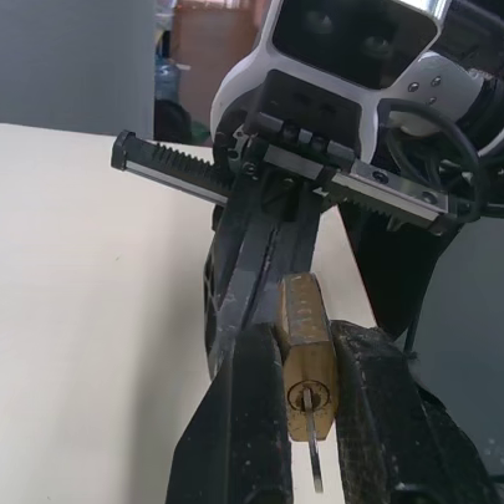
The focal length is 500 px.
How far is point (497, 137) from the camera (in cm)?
27.8
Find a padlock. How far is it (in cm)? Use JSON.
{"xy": [306, 372], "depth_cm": 9.1}
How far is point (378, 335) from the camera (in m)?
0.091
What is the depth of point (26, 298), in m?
0.332
